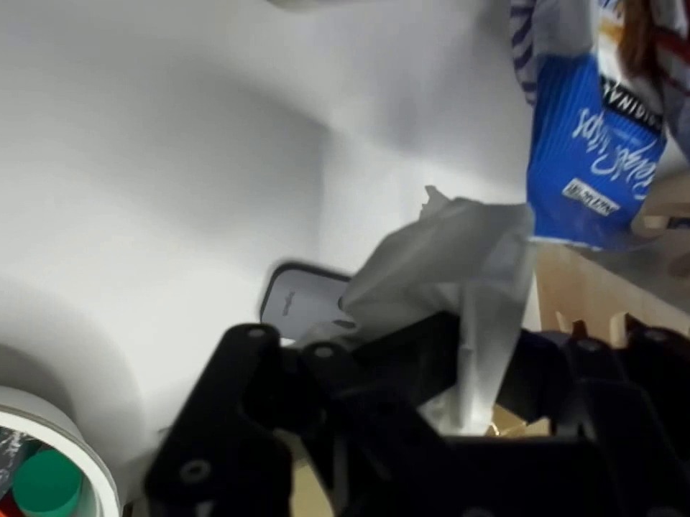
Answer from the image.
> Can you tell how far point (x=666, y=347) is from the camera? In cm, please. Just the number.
12.1
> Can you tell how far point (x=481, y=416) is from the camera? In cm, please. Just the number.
14.5
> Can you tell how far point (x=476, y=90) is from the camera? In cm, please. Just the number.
31.2
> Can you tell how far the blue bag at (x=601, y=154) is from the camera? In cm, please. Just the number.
23.7
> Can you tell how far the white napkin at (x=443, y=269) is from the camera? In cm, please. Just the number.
15.2
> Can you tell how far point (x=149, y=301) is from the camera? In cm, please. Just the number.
30.3
